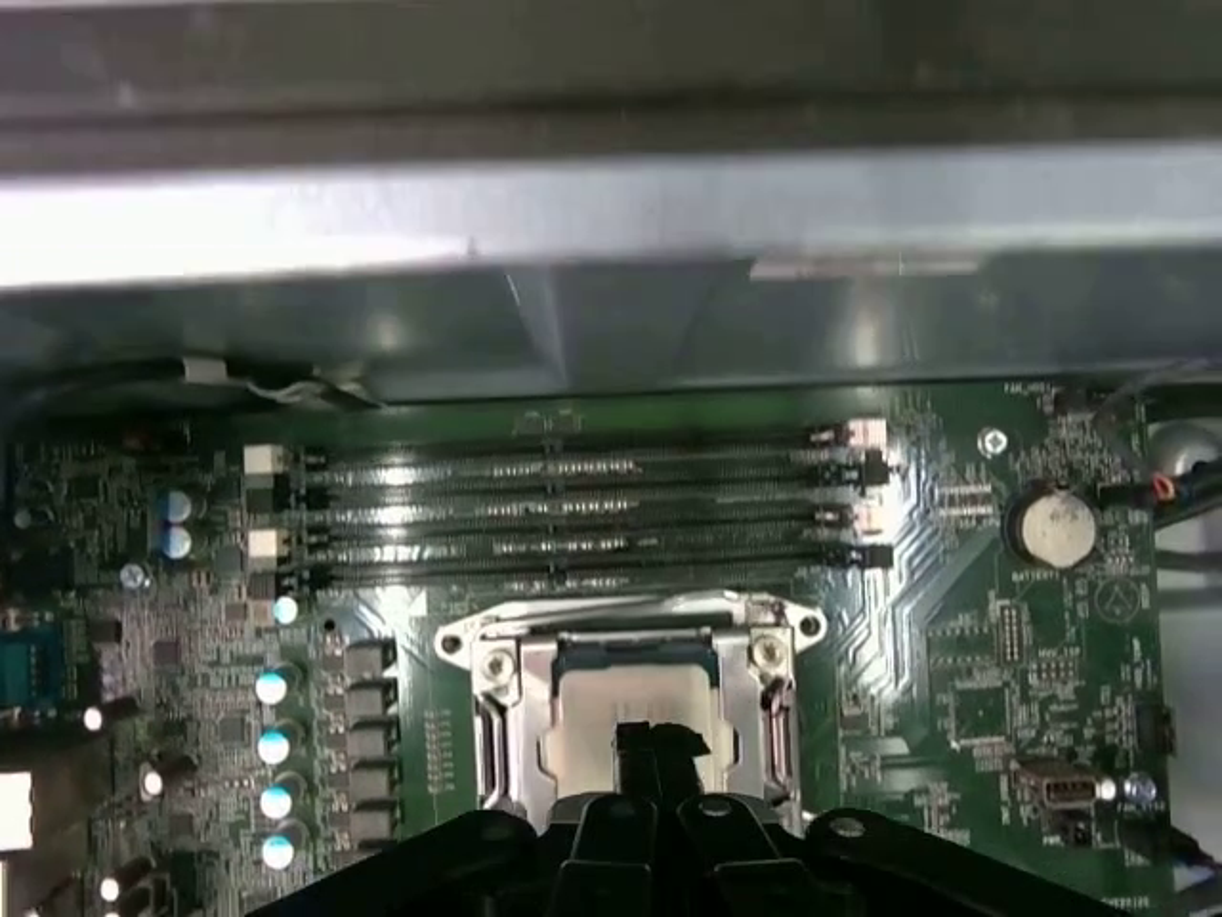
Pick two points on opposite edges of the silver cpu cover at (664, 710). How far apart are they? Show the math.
Real size ≈ 8.2 cm
Endpoints: (476, 710), (795, 710)
Size in pixels = 795 − 476 = 319 px
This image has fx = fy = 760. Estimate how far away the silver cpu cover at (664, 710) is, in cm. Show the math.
Depth = focal length × real size / size in pixels = 760 × 8.2 / 319 = 19.5 cm
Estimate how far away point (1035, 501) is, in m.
0.197
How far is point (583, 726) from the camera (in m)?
0.191
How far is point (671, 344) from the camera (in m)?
0.141
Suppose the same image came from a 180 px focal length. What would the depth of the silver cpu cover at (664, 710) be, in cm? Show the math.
Depth = focal length × real size / size in pixels = 180 × 8.2 / 319 = 4.6 cm
